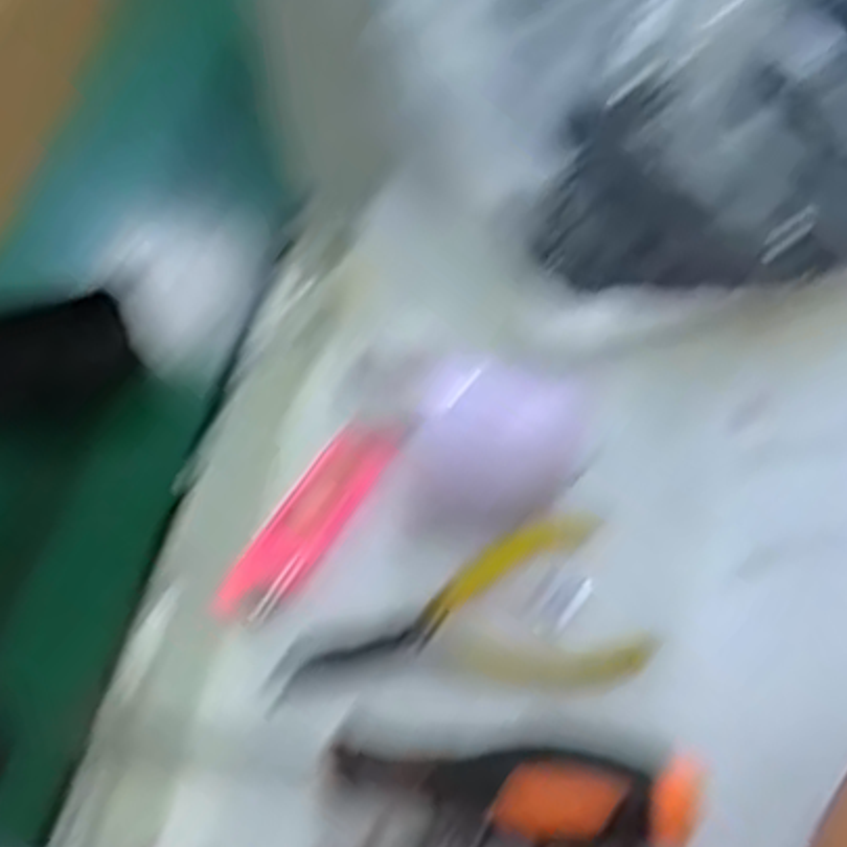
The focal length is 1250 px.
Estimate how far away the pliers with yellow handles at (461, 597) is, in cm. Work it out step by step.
Edges: (290, 652), (656, 645)
Real span ≈ 11.6 cm
Span in pixels = sqrt((656 - 290)^2 + (652 - 645)^2) = 366 px
Depth = focal length * real span / span in pixels = 1250 * 11.6 / 366 = 39.6 cm
